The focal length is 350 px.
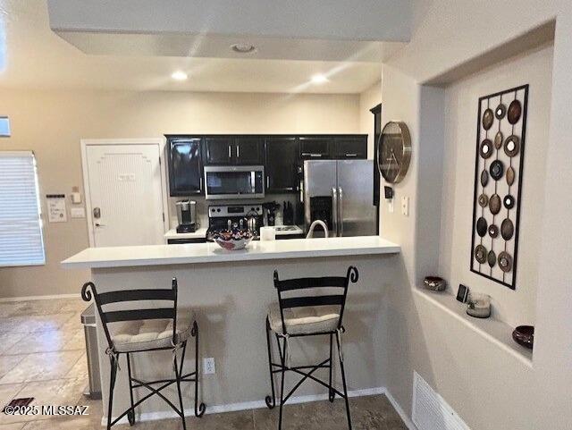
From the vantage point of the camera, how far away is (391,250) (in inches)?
88.3

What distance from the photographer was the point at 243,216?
180 inches

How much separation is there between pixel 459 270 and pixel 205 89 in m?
3.78

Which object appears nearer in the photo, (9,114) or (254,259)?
(254,259)

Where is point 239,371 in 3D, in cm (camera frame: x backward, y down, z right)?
(-231, 103, -30)

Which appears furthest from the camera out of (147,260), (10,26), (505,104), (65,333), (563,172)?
(65,333)

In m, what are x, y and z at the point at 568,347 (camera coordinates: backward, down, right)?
(-1.09, 0.41, 0.88)

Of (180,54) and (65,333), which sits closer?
(180,54)

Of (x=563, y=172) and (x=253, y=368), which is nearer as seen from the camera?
(x=563, y=172)

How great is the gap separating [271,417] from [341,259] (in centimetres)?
111

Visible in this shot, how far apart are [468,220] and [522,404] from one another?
2.79 ft

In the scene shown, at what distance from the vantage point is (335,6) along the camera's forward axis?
1.94 metres

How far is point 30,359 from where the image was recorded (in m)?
3.06

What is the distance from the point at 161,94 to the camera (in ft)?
14.9

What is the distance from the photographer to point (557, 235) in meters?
1.12

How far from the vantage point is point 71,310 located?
4.22 metres

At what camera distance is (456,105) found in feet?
6.20

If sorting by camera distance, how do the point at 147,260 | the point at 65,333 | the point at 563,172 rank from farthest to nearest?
1. the point at 65,333
2. the point at 147,260
3. the point at 563,172

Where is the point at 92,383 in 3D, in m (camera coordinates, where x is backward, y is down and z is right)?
(-2.49, 1.20, -1.38)

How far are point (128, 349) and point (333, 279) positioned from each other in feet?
3.66

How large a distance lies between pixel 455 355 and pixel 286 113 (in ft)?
12.4

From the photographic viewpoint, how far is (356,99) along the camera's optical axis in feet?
16.0

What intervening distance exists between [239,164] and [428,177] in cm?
283
